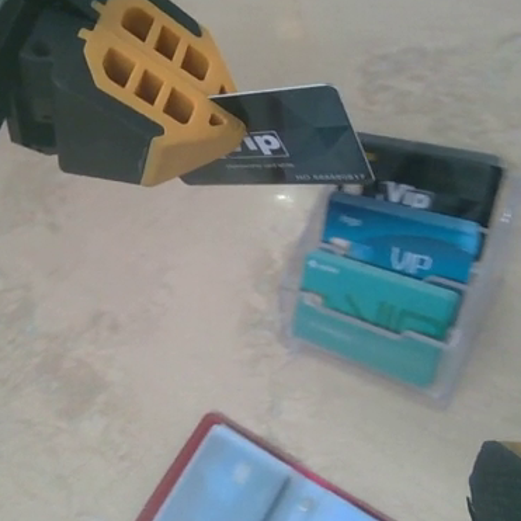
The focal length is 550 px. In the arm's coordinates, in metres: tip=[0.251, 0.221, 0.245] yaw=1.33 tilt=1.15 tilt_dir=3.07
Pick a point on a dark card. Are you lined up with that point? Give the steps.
Dark card: at (302, 141)
Spot straight below the gripper: below the picture
Offset right in the picture ≈ 0.022 m
Offset up in the picture ≈ 0.125 m
Picture right, in the arm's axes = (cos(yaw), sin(yaw)) = (cos(1.33), sin(1.33)) = (0.238, 0.971)
Picture up, in the arm's axes = (-sin(yaw), cos(yaw)) = (-0.971, 0.238)
Move = offset right * picture right + offset up * picture up = 0.022 * (0.238, 0.971) + 0.125 * (-0.971, 0.238) = (-0.116, 0.051) m
New position = tip + move = (0.251, 0.221) + (-0.116, 0.051) = (0.135, 0.272) m
Length of the move = sqrt((-0.116)^2 + 0.051^2) = 0.127 m
Lined up (within 0.02 m)? 0.127 >= 0.02, so no
